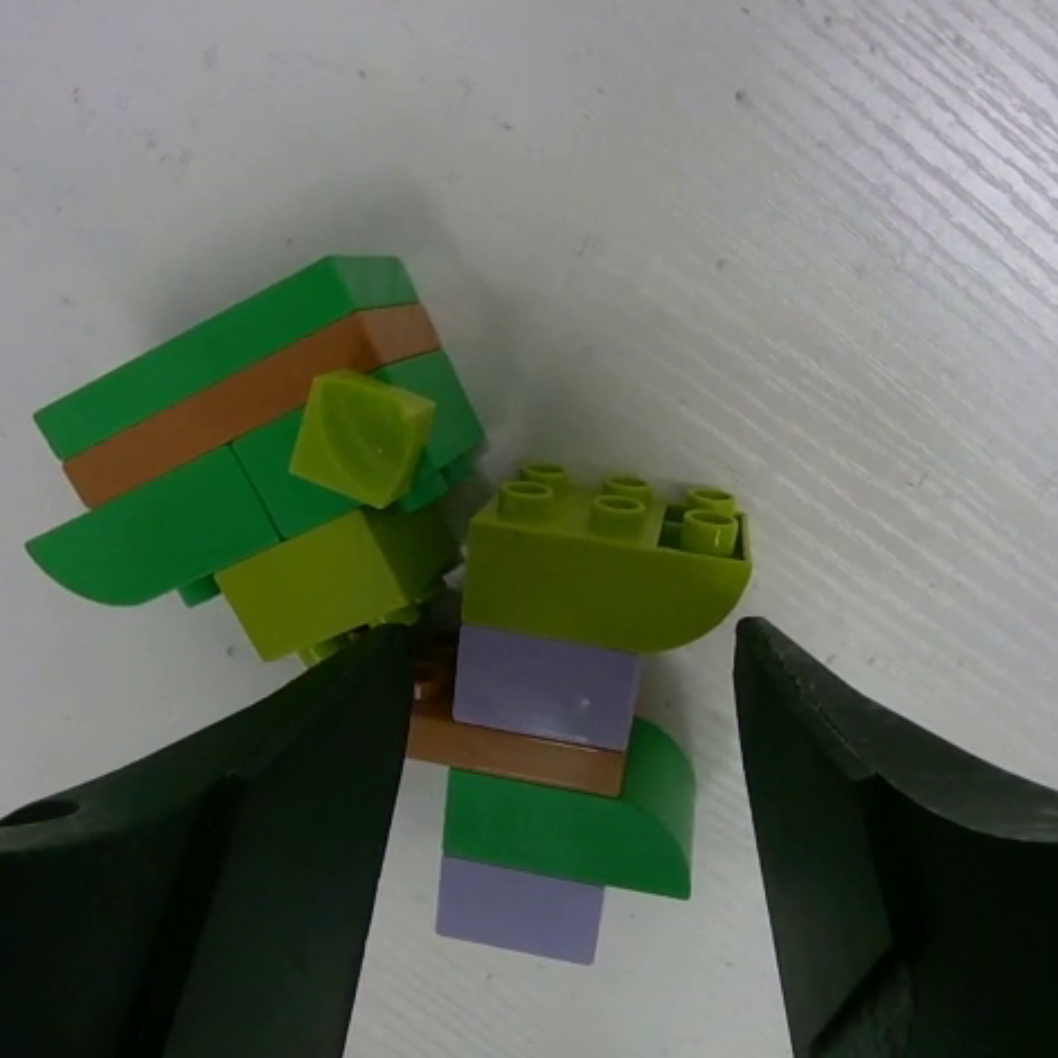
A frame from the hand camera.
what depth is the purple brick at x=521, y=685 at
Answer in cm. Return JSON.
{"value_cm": 15.7}
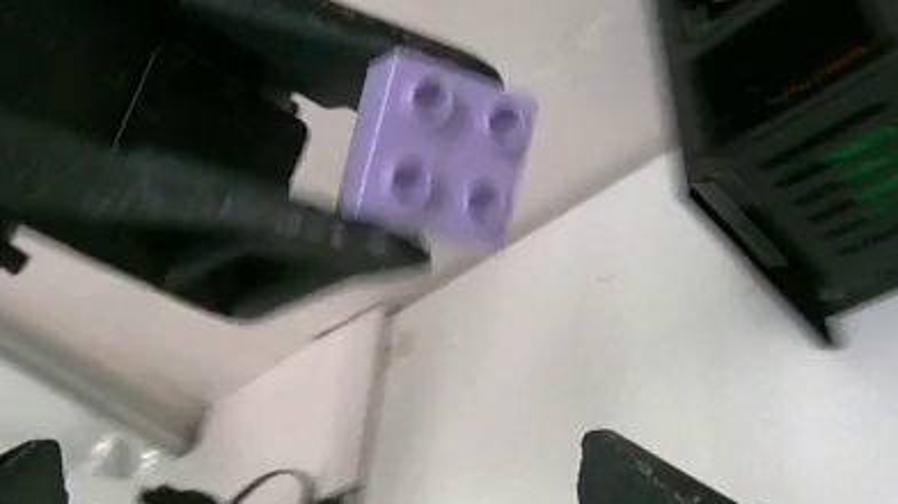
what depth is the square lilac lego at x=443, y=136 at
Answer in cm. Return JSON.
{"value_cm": 17.7}
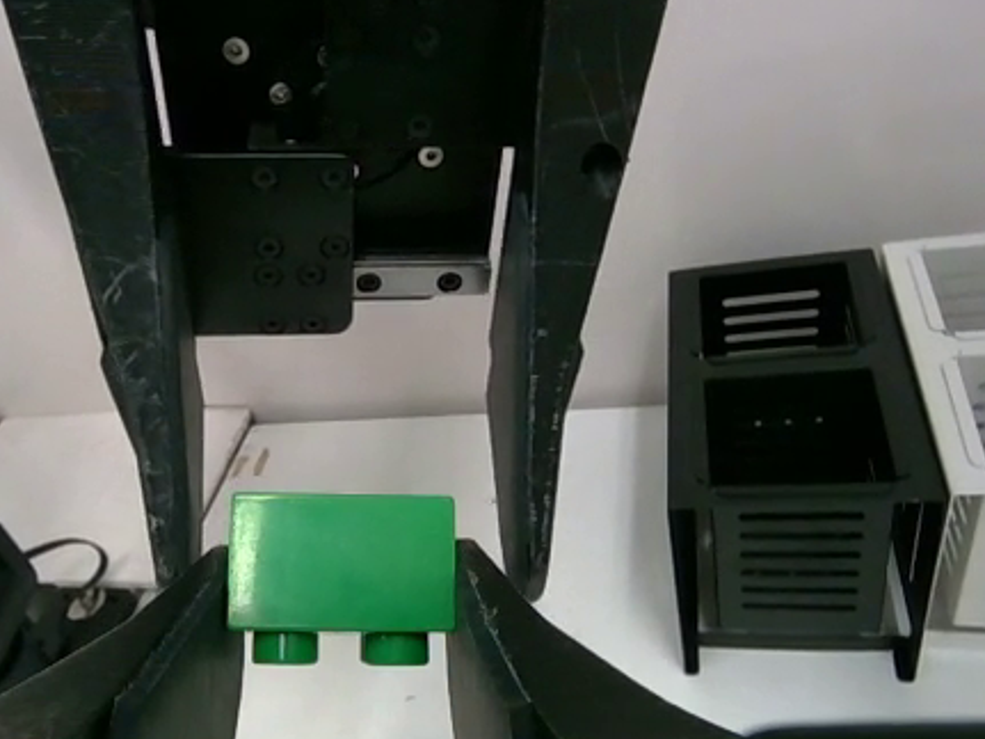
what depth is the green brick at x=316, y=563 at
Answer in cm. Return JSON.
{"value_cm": 12.6}
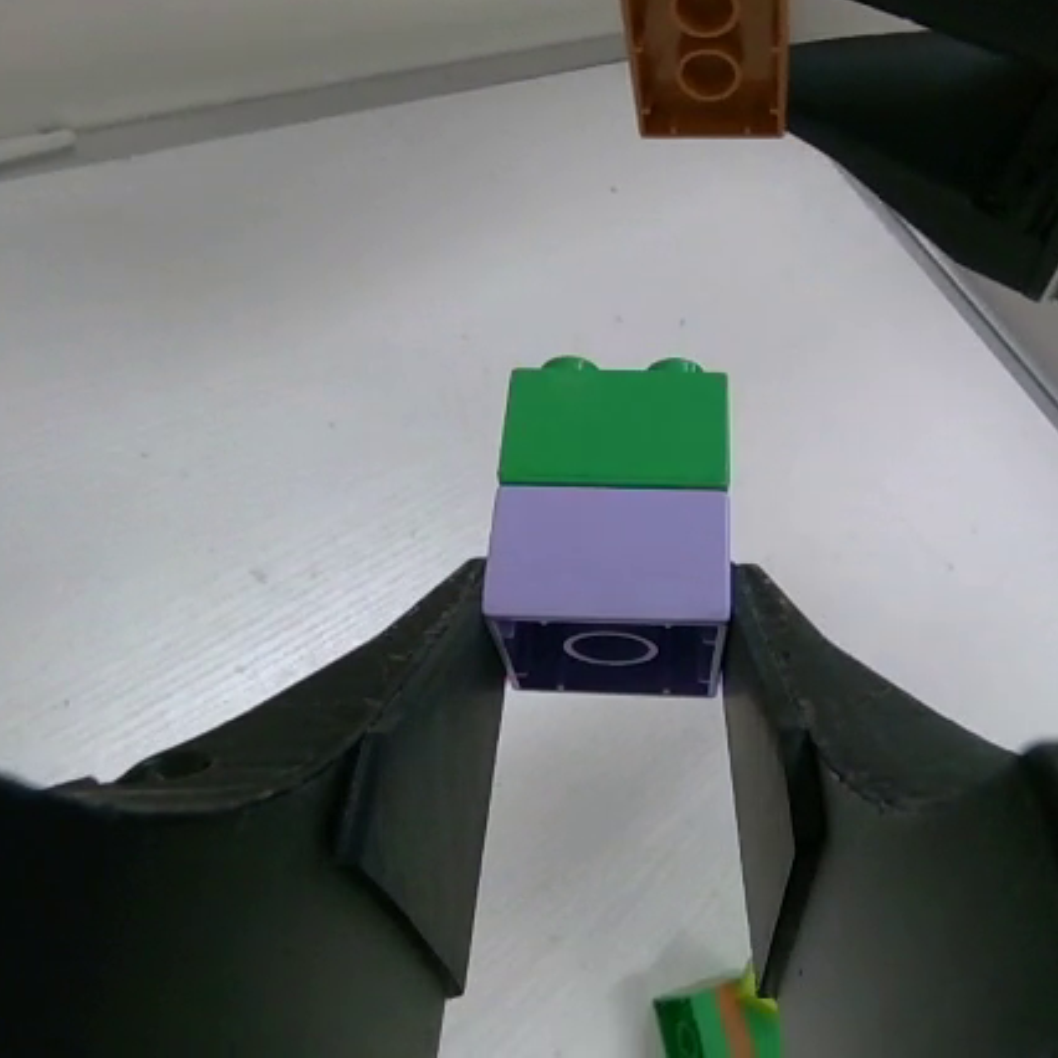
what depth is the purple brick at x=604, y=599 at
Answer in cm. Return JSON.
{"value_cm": 12.2}
